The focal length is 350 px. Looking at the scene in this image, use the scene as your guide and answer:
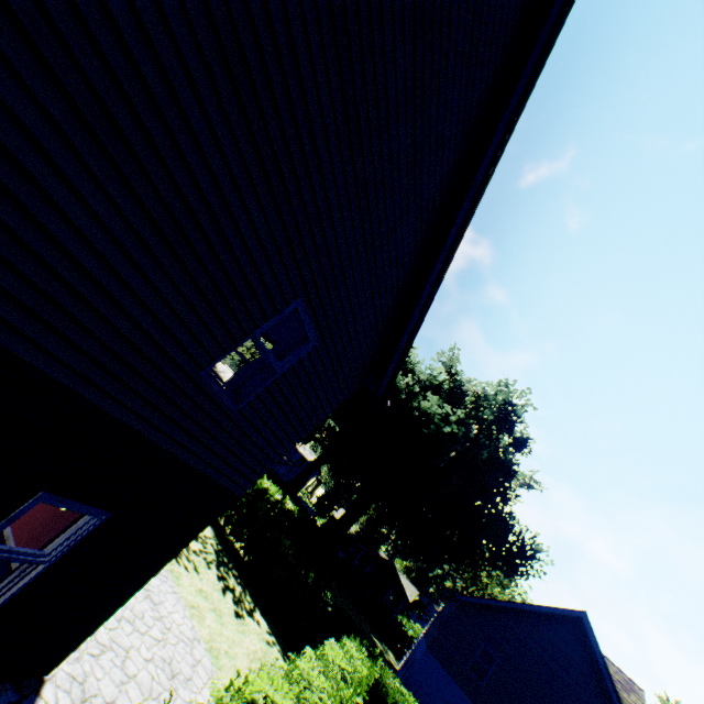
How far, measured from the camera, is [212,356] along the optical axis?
4.27m

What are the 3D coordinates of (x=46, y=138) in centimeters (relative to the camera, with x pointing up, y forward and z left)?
(141, 232, 201)

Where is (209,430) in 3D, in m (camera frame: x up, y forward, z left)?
(-1.10, 4.92, 1.99)

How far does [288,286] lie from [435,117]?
3038 mm

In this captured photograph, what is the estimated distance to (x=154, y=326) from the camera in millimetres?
3537

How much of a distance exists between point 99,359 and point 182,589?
10208mm

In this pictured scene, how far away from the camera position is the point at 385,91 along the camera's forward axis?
13.1ft

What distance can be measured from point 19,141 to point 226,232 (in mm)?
1561

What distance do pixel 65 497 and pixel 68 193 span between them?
3.24m

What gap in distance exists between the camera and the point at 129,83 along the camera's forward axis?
8.07ft

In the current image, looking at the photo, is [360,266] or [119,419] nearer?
[119,419]

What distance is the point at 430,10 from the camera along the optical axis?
151 inches

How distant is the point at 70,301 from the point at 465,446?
27.0 m

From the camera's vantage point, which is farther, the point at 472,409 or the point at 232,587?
the point at 472,409

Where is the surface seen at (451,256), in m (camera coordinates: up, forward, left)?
(1.66, 6.15, -1.74)

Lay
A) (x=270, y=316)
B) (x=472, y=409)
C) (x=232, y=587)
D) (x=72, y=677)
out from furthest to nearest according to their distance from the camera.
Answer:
(x=472, y=409), (x=232, y=587), (x=72, y=677), (x=270, y=316)

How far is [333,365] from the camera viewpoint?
6.29 m

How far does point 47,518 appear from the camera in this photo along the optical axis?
6539mm

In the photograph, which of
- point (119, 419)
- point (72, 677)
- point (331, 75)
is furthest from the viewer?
point (72, 677)

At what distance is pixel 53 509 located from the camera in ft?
21.7

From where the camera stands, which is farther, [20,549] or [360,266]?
[20,549]

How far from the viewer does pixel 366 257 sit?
5.33 metres

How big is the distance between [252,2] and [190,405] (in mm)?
3978
